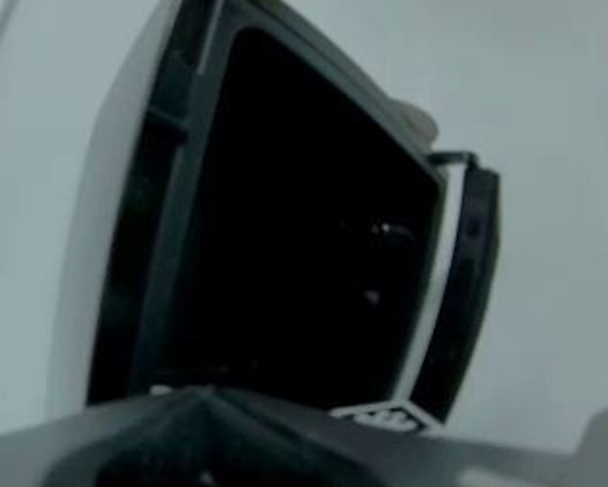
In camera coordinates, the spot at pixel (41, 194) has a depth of 314 mm.
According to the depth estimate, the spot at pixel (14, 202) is 285 mm from the camera.
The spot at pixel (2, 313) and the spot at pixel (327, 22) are 990 mm apart.
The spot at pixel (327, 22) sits 699 mm from the camera.
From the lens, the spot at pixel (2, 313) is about 281 mm away.
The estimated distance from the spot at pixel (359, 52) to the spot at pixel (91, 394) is 973 mm.
